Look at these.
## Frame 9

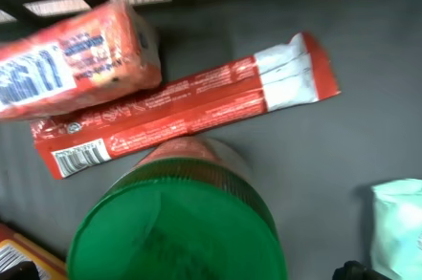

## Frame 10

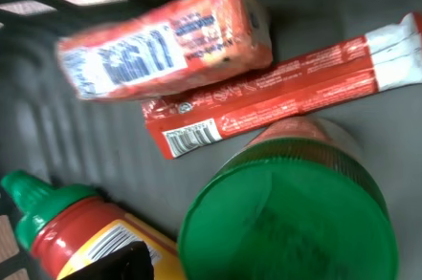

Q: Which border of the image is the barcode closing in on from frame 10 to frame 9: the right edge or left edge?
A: left edge
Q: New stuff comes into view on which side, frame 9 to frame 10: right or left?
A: left
